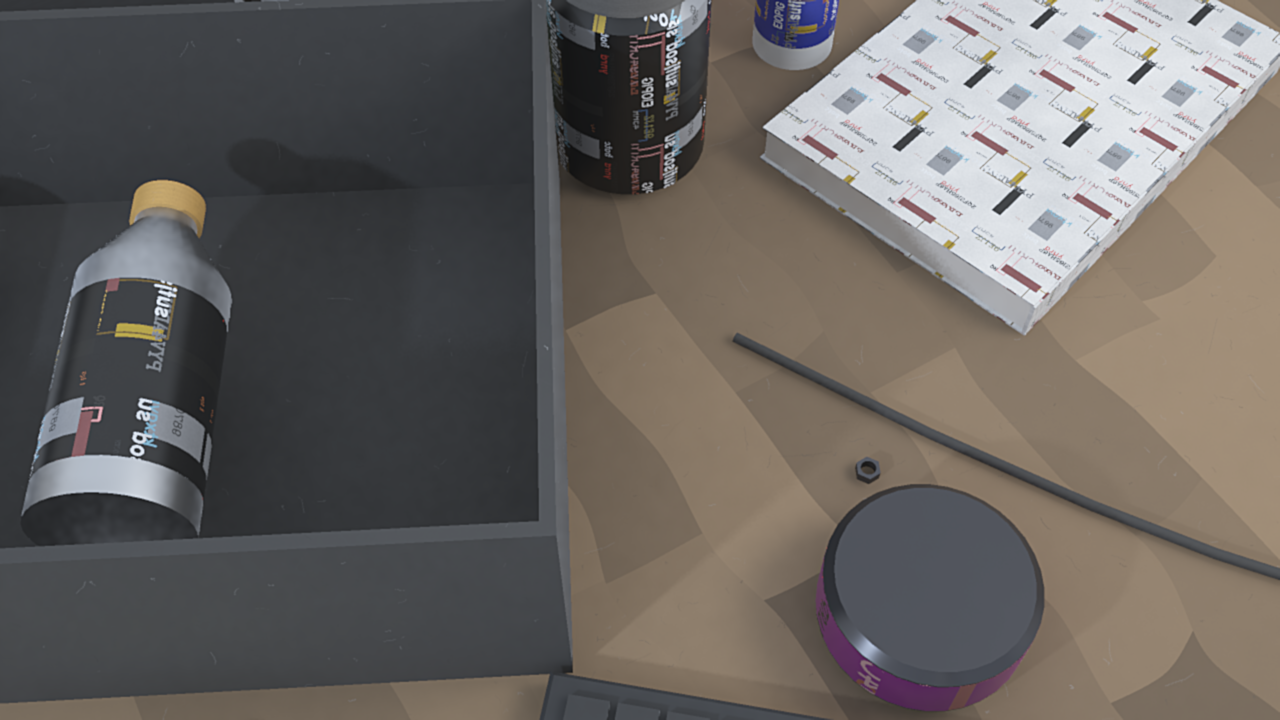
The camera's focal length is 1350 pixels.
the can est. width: 8.2 cm
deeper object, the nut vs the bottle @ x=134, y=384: the nut
